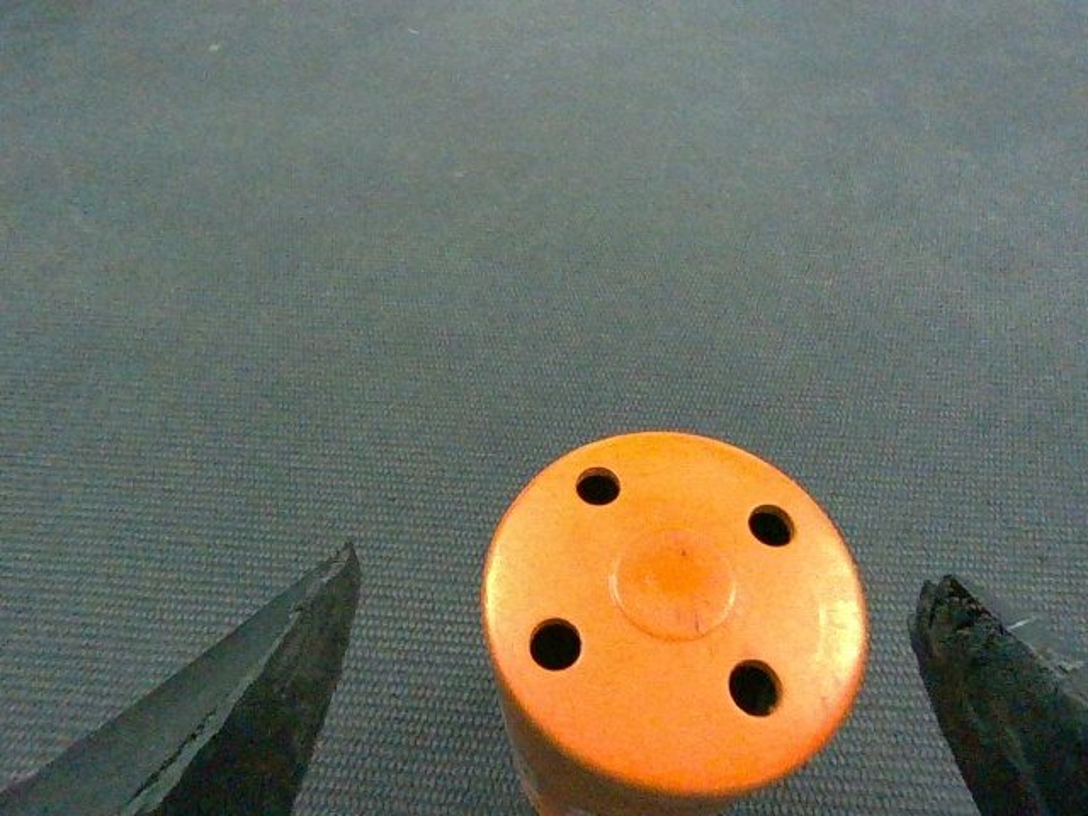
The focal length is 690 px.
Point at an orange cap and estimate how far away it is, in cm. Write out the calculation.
Location: (675, 614)
Edges: (485, 633), (864, 611)
Apparent size = √((864 - 485)² + (633 - 611)²) = 380 px
Actual size ≈ 4.2 cm
Depth = focal length · actual size / apparent size = 690 · 4.2 / 380 = 7.6 cm
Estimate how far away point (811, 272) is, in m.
0.241
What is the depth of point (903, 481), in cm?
18.3
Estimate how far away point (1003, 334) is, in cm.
22.2
